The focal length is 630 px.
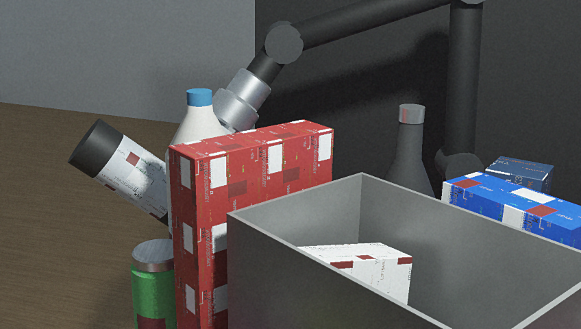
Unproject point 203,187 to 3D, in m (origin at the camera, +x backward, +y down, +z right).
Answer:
(-0.628, 0.023, -0.087)

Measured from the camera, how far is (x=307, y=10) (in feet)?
3.783

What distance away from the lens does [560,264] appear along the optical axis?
577mm

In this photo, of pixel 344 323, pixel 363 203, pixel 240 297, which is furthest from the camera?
pixel 363 203

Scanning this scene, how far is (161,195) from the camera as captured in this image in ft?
2.924

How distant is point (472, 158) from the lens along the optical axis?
0.902m

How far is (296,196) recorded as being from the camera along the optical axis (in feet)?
2.245

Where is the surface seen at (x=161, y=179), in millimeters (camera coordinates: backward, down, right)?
(-892, 21, -184)

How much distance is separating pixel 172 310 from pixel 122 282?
59.65 inches

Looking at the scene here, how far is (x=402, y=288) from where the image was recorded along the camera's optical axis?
68.1 cm

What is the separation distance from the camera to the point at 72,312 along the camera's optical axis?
77.88 inches

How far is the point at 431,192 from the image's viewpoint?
0.754 meters

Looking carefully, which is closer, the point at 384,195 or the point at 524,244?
the point at 524,244

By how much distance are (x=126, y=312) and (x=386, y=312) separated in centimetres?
165.5

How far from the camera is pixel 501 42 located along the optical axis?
1.080m

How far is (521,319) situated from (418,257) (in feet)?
0.427

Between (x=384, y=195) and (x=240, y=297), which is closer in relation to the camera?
(x=240, y=297)

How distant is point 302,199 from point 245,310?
0.136 m

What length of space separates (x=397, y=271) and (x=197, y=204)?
8.91 inches

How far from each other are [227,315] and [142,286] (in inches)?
4.18

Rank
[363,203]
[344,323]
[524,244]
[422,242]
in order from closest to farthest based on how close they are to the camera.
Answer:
[344,323]
[524,244]
[422,242]
[363,203]

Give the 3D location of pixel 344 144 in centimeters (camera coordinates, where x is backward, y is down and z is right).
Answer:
(-121.4, -3.9, 10.6)

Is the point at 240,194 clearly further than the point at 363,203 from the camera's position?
No
